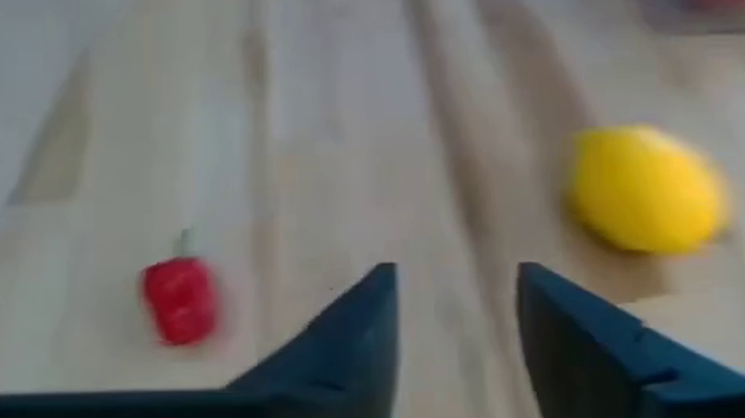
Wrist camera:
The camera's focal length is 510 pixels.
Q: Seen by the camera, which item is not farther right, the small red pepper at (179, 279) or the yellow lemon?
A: the small red pepper
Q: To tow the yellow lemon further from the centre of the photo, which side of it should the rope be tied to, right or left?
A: right
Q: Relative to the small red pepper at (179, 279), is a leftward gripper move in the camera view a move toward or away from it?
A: toward
